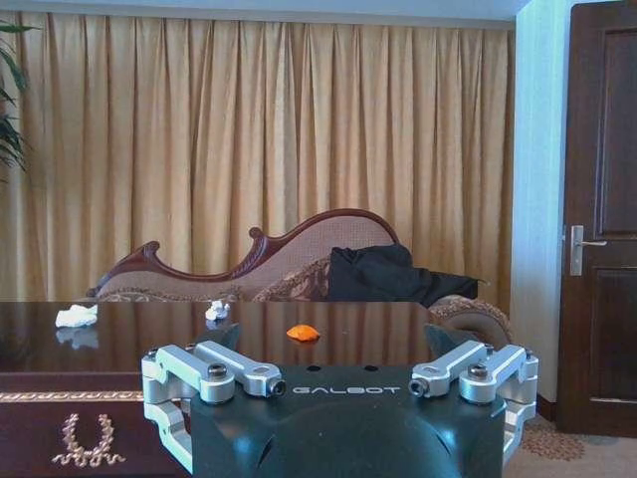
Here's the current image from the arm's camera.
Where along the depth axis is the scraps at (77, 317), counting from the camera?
0.71 m
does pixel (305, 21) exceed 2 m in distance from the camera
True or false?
True
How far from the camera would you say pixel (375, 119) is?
2.69 m
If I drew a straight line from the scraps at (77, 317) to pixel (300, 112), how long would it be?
2.23 m
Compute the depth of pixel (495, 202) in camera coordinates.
2.74 m
